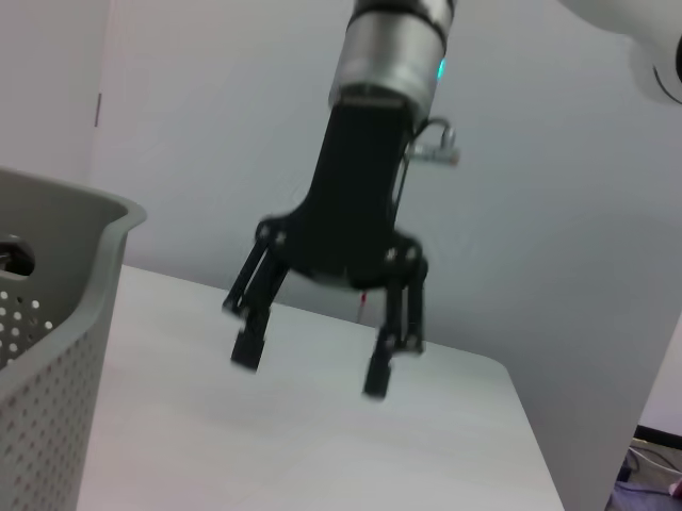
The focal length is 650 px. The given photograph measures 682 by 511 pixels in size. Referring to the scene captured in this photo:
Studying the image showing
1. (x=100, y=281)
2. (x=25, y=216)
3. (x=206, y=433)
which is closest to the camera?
(x=100, y=281)

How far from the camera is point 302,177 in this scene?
0.859m

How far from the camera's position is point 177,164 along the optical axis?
86.3cm

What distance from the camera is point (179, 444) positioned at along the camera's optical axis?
1.609 feet

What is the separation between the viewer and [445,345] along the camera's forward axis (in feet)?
2.894

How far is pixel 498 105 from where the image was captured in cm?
81.2

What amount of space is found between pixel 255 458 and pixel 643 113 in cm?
61.5

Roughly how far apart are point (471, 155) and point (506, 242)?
12.1 centimetres

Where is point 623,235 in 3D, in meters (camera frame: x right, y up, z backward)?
(0.362, 0.031, -0.819)

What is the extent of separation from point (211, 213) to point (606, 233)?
1.678 ft

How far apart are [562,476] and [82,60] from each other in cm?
83.7

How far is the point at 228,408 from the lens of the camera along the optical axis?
0.559m

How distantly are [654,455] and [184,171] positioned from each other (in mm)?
2290

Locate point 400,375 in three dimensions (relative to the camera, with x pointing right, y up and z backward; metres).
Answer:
(0.073, -0.127, -0.714)

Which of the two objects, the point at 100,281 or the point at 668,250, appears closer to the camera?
the point at 100,281

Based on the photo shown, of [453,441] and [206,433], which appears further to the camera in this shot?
[453,441]

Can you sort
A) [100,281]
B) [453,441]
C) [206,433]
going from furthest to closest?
[453,441], [206,433], [100,281]

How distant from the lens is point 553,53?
0.792 m

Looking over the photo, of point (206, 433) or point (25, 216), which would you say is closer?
point (25, 216)

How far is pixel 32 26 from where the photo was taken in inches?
31.68

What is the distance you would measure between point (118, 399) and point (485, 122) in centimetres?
54.5

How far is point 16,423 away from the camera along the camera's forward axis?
0.251 metres

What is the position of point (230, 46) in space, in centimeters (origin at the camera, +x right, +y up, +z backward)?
(-13.0, 27.0, -82.2)
